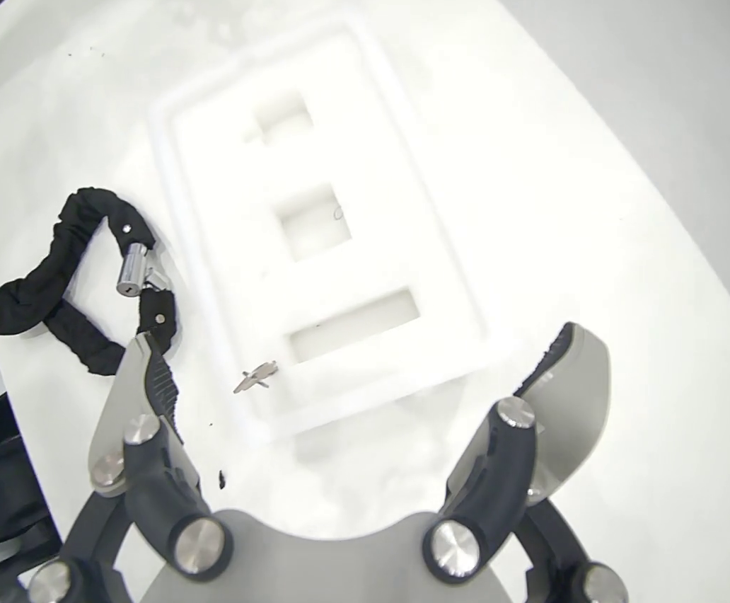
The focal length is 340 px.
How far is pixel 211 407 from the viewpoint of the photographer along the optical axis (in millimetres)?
280

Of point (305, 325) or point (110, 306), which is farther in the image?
point (110, 306)

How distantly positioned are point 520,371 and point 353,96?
0.830 ft

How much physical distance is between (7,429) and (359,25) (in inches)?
36.21

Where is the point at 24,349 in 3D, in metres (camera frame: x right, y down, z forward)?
(-0.347, 0.048, 0.305)

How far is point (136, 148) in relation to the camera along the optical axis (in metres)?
0.319

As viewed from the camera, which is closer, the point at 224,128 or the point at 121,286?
the point at 121,286

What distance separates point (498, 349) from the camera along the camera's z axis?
0.231m

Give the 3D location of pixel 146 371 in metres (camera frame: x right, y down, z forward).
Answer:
(-0.065, 0.021, 0.093)

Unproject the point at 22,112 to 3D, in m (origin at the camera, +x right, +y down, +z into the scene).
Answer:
(-0.394, -0.220, 0.344)

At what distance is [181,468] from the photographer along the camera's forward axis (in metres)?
0.076

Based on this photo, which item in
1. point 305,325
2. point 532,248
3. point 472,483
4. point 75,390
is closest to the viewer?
point 472,483

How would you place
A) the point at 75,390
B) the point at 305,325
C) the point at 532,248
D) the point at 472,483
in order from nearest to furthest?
1. the point at 472,483
2. the point at 305,325
3. the point at 532,248
4. the point at 75,390

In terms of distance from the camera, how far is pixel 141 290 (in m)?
0.266

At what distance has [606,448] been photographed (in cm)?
24.7

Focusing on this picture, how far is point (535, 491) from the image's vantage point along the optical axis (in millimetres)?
78

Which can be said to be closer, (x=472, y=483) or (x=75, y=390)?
(x=472, y=483)

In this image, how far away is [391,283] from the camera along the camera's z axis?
24.8 cm

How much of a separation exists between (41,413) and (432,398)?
0.372 m

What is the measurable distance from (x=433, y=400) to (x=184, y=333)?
8.76 inches

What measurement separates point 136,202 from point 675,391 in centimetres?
48.4

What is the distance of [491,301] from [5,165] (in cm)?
52.7

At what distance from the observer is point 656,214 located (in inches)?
10.40
